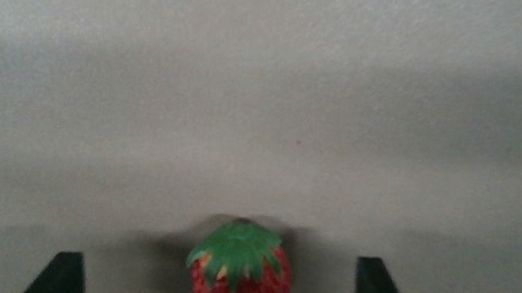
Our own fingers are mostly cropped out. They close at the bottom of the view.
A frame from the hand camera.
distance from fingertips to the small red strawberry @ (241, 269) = 16 mm.
